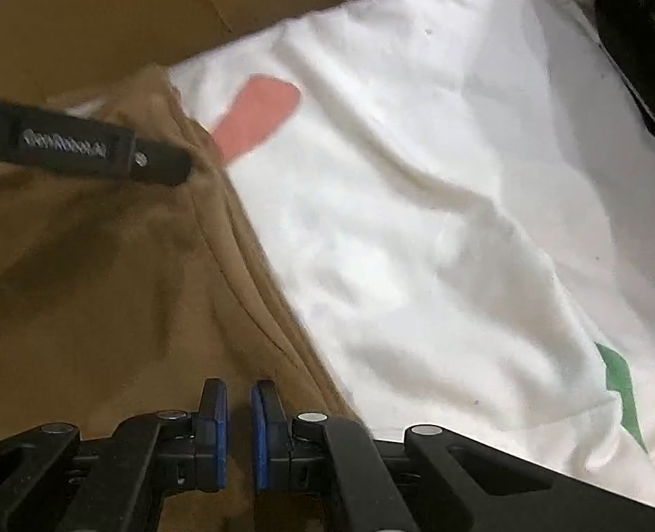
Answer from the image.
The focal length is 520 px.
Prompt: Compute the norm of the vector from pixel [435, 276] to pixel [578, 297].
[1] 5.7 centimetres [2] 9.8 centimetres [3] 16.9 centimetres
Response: [1] 5.7 centimetres

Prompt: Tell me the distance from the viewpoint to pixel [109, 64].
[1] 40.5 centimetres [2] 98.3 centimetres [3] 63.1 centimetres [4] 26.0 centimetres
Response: [1] 40.5 centimetres

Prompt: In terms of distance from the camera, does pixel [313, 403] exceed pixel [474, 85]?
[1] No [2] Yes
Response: [1] No

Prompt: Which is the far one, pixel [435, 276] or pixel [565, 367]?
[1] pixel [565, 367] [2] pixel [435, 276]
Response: [2] pixel [435, 276]

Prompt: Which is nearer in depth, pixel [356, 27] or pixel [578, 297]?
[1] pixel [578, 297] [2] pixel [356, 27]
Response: [1] pixel [578, 297]

